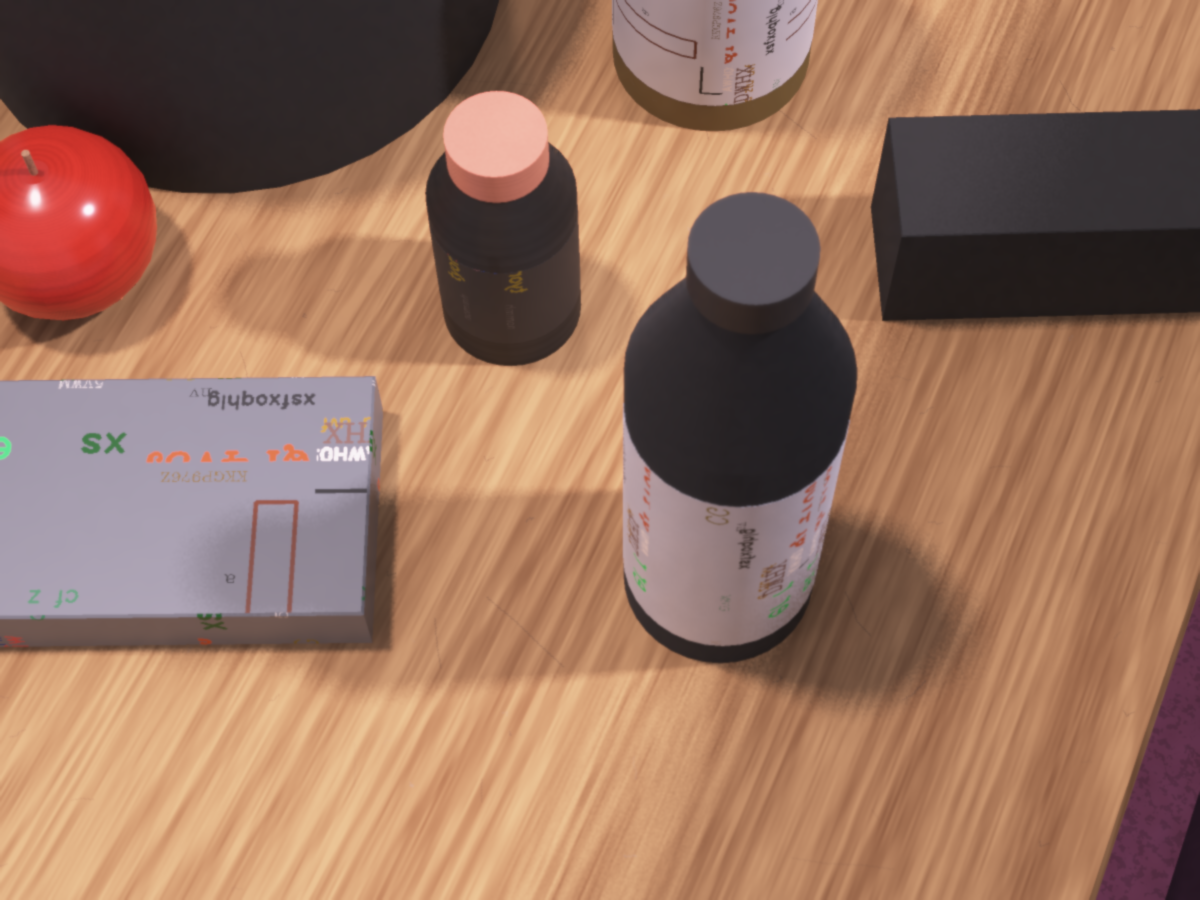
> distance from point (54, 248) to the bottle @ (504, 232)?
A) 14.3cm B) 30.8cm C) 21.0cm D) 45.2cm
A
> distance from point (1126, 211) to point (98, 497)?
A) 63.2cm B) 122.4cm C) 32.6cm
C
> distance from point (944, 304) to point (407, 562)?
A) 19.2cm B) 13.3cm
A
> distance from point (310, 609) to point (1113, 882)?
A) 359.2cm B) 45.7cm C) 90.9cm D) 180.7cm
C
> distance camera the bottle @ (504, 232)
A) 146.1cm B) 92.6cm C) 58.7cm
C
